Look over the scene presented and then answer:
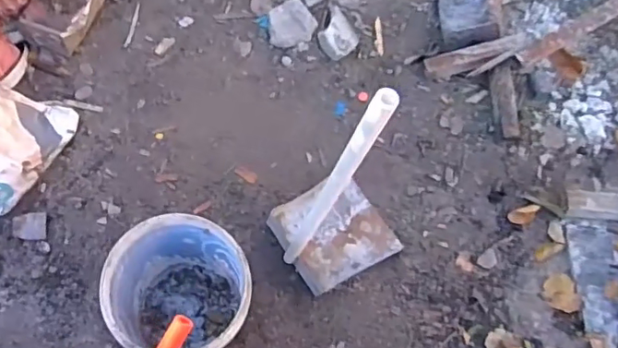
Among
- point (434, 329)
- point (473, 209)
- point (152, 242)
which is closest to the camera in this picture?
point (152, 242)

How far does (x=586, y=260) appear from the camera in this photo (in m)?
1.59

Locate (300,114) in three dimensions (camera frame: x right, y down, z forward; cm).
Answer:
(-2.9, -17.3, 164.8)

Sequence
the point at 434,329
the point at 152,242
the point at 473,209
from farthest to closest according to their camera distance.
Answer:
the point at 473,209, the point at 434,329, the point at 152,242

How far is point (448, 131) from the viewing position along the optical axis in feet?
5.65

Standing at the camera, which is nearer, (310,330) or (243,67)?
(310,330)

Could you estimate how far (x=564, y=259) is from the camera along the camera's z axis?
161.3 cm

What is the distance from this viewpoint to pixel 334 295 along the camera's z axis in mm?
1448

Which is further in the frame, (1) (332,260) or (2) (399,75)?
(2) (399,75)

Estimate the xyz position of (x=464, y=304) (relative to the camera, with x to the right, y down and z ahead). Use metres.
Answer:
(0.403, 0.342, 1.518)

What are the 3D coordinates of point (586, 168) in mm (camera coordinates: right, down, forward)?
(804, -14, 1745)

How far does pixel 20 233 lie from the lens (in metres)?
1.43

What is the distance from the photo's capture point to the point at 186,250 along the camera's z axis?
1.37 metres

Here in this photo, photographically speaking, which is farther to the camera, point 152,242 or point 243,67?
point 243,67

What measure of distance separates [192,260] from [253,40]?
716 mm

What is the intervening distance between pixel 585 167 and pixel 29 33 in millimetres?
1695

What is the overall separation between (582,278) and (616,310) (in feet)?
0.36

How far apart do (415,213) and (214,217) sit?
557mm

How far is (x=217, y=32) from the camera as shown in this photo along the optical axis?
1.73m

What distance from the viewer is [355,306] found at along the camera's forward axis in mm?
1452

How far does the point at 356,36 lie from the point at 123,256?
100.9cm

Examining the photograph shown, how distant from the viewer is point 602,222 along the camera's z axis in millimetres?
1631

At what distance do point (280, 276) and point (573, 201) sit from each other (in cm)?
86.5
